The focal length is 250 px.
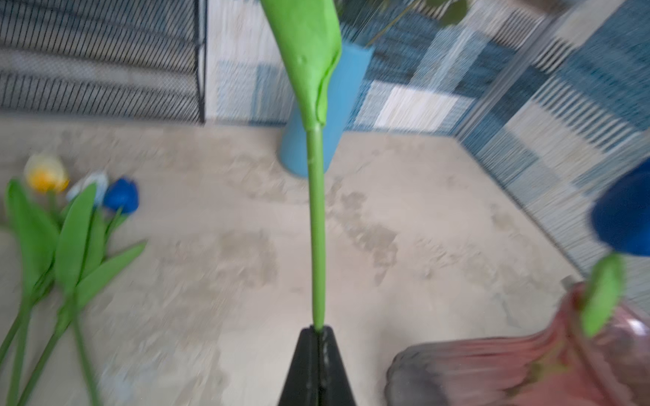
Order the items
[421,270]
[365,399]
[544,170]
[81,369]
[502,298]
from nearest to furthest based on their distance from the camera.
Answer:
1. [81,369]
2. [365,399]
3. [421,270]
4. [502,298]
5. [544,170]

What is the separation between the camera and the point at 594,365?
0.461ft

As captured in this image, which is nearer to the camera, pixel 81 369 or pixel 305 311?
pixel 81 369

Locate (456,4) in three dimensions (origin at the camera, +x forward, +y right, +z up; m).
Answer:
(0.305, 0.159, 0.226)

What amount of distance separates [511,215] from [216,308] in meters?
0.710

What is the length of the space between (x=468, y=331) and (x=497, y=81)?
681mm

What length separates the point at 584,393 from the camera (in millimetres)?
146

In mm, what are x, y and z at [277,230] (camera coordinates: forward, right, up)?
(374, -73, -38)

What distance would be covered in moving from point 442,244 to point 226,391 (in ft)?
1.362

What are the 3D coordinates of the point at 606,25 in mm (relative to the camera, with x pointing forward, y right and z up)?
(569, 619, 364)

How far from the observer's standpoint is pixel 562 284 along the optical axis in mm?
549

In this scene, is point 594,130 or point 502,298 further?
point 594,130

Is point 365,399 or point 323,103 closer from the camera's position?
point 323,103

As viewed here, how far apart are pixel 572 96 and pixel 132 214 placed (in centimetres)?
93.9

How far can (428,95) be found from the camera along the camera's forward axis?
685mm

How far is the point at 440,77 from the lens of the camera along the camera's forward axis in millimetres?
653

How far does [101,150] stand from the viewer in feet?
1.149

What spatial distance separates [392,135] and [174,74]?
1.713ft

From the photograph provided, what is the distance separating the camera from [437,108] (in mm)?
736

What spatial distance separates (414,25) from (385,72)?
9.6cm

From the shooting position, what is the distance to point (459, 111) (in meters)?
0.790

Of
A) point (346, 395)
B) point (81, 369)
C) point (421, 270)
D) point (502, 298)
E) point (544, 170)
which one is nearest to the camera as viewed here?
point (346, 395)

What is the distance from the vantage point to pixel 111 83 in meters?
0.363
